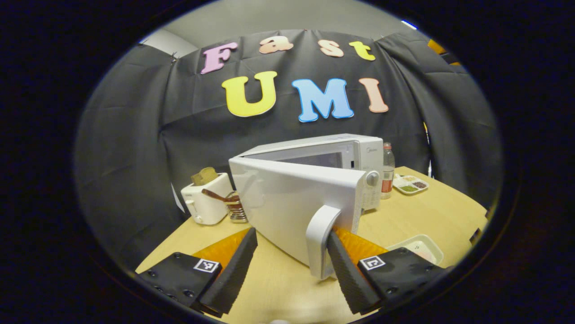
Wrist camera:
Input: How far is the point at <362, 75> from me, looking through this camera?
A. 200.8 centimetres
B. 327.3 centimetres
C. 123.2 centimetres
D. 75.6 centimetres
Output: D.
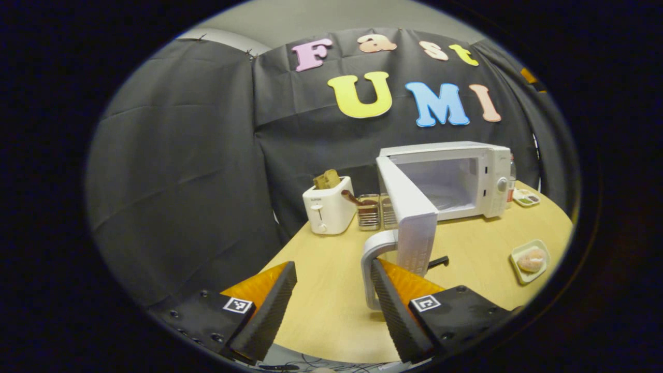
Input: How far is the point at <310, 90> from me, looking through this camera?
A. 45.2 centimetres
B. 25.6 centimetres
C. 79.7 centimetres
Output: C.
